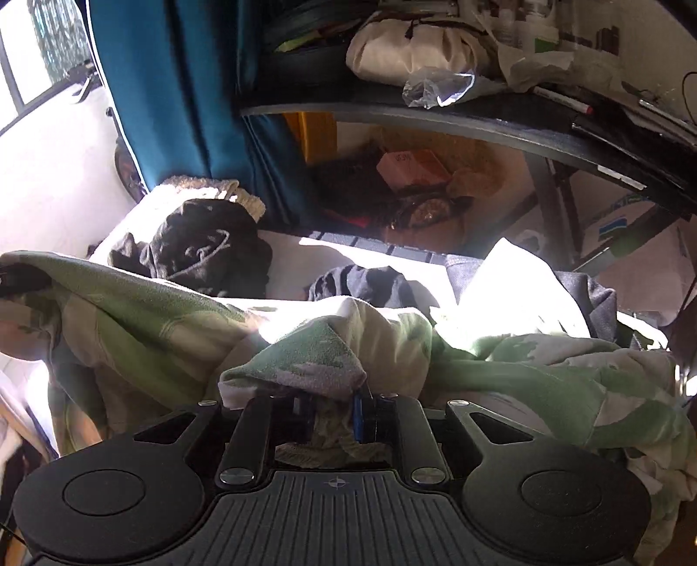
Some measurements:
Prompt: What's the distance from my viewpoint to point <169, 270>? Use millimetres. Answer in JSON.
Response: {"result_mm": 399}

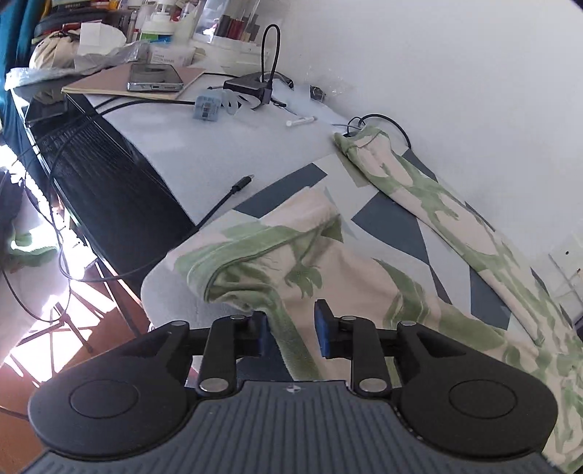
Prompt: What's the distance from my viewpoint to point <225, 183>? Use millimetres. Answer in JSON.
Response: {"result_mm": 230}

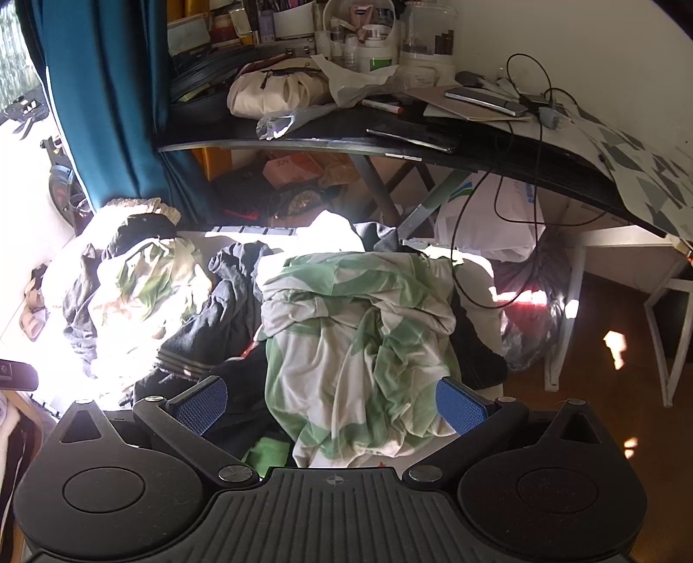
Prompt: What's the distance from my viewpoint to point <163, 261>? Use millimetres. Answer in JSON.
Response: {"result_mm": 575}

